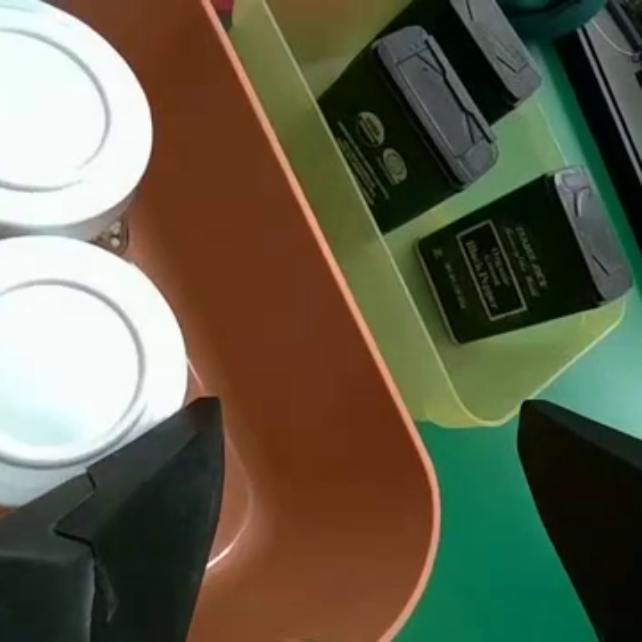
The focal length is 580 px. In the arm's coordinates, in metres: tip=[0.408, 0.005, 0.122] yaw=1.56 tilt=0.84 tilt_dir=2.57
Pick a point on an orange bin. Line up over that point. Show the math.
Orange bin: pixel (337, 357)
Where the gripper would land: (185, 465)
Error right in the picture: about 0.024 m
Error up in the picture: about 0.028 m
Picture right, in the arm's axes = (cos(yaw), sin(yaw)) = (cos(1.56), sin(1.56)) = (0.011, 1.000)
Picture up, in the arm's axes = (-sin(yaw), cos(yaw)) = (-1.000, 0.011)
Move = error right * picture right + error up * picture up = 0.024 * (0.011, 1.000) + 0.028 * (-1.000, 0.011) = (-0.028, 0.024) m
Goal = tip + move = (0.408, 0.005) + (-0.028, 0.024) = (0.380, 0.029) m
Length of the move = sqrt((-0.028)^2 + 0.024^2) = 0.037 m
Lined up before the move (within 0.02 m)? 0.037 >= 0.02, so no
